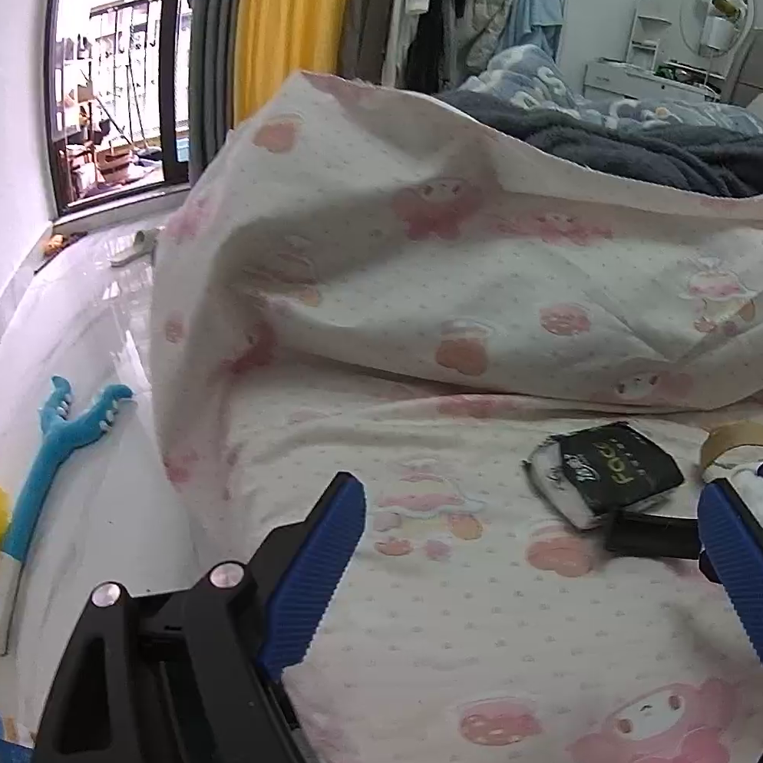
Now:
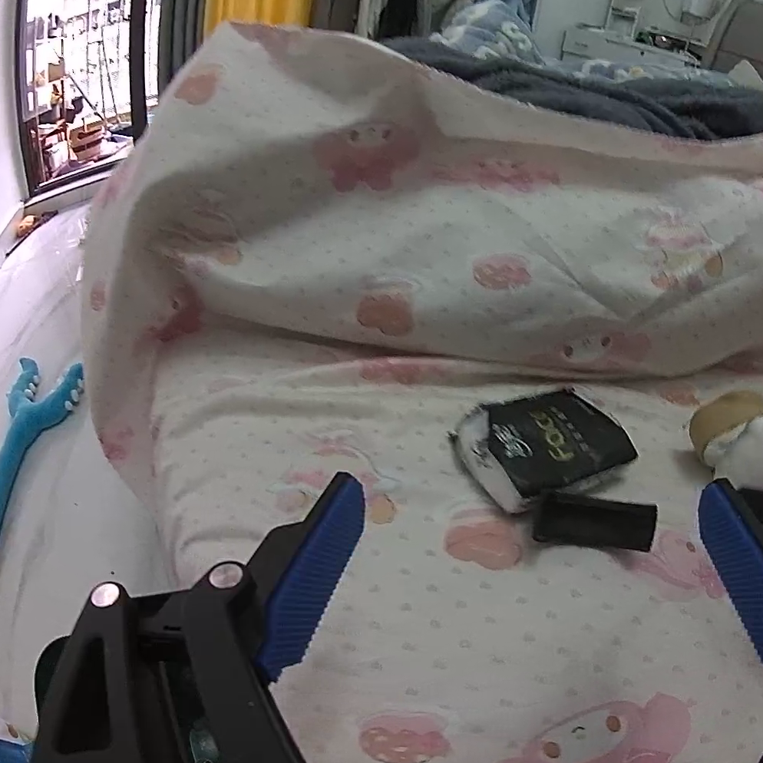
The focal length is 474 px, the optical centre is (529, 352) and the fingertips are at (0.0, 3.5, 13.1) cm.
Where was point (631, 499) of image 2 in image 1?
[679, 515]
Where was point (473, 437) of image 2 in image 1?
[547, 464]
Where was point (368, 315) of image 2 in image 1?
[447, 357]
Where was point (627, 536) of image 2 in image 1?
[678, 548]
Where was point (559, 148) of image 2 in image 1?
[611, 206]
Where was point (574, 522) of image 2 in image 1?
[636, 536]
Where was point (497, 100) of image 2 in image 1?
[558, 162]
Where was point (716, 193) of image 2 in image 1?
[748, 244]
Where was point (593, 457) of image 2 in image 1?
[649, 481]
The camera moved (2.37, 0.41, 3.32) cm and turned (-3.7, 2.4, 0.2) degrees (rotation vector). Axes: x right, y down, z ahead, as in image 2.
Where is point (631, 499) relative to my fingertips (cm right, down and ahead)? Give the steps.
Same point in image 1: (679, 515)
Lens distortion: too large to triangulate
Estimated depth ≈ 21.3 cm
Right of the camera ≈ 4.8 cm
Down from the camera ≈ 6.9 cm
From the fingertips = (right, down, depth) − fingertips = (4.8, 6.9, 21.3) − (0.0, 3.5, 13.1) = (4.8, 3.4, 8.2) cm
Between the fingers? no
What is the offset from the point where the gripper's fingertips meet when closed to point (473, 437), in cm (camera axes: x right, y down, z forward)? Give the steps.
Same point in image 1: (547, 464)
Lens distortion: small
Corrected for the turn = (547, 464) rotated by (3.7, -2.4, -0.2) degrees = (527, 432)
Disparity in x = 527 − 473 = 54 px
Pixels from centre = 527 − 529 = -2 px
Depth = (focal length × move right − pixels from centre × move ahead) / disparity = (474 × 2.37 − (-2) × 3.32) / 54 = (1123.38 − (-6.64)) / 54 = 1130.02 / 54 = 20.9 cm
Right of the camera = (x − centre x) × depth / focal length = (473 − 529) × 20.9 / 474 = -2.5 cm
Down from the camera = (y − centre y) × depth / focal length = (437 − 352) × 20.9 / 474 = 3.7 cm
From the fingertips = (right, down, depth) − fingertips = (-2.5, 3.7, 20.9) − (0.0, 3.5, 13.1) = (-2.5, 0.2, 7.8) cm
Between the fingers? no
